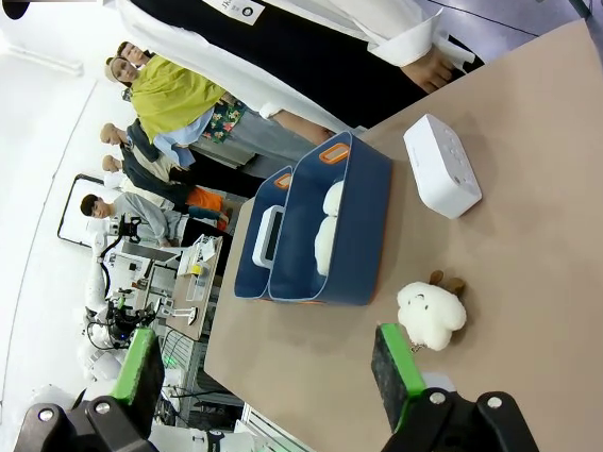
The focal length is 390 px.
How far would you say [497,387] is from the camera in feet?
1.121

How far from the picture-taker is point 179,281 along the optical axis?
2.606 meters

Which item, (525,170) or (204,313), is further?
(204,313)

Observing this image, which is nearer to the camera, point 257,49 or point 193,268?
point 257,49

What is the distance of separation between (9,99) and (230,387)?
544.1 cm

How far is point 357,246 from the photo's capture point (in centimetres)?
56.2

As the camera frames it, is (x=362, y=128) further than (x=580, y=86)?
Yes

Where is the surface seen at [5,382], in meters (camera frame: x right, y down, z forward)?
(-3.666, 1.937, 3.466)

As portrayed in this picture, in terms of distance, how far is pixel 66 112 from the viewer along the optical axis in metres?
4.525

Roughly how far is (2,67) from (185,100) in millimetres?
4387

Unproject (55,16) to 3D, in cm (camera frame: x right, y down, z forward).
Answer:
(-301.4, -259.4, 353.8)

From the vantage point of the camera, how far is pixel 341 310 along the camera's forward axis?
2.099 feet

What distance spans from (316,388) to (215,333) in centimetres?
65.2

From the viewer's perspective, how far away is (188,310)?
2.216 metres

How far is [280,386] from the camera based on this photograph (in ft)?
2.405

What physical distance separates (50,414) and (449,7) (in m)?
2.663

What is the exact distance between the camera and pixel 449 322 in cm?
39.3

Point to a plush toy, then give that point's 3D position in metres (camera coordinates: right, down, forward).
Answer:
[429, 312], at (0.145, 0.098, 0.414)
